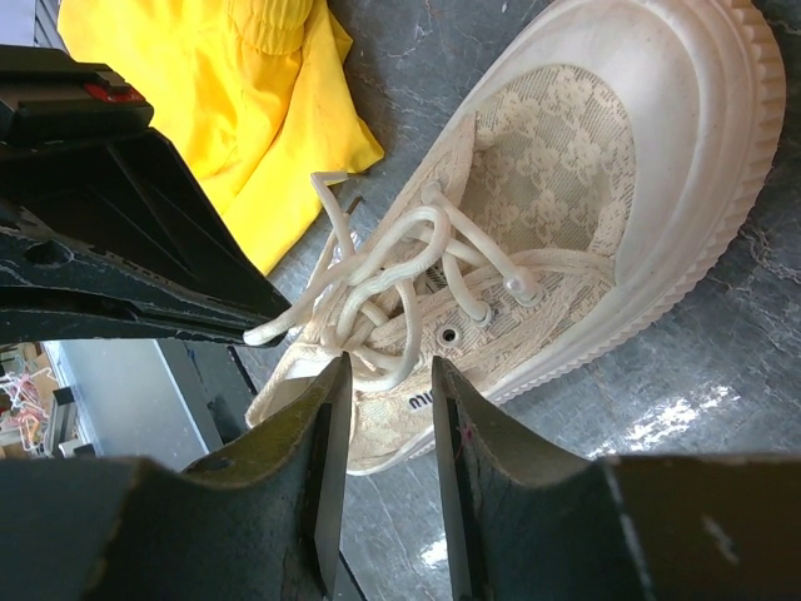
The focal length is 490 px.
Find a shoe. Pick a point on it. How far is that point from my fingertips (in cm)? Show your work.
Where the fingertips would meet: pixel (391, 370), depth ≈ 14.9 cm
Shoe: pixel (598, 168), depth ≈ 14.3 cm
Forward = object depth − fingertip depth = 14.3 − 14.9 = -0.6 cm
Right of the fingertips ≈ 6.1 cm
Down from the fingertips ≈ -6.0 cm
Total distance = √(forward² + right² + down²) = √((-0.6)² + 6.1² + (-6.0)²) = 8.6 cm
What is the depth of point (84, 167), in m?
0.141
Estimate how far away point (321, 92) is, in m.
0.257
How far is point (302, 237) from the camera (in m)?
0.316
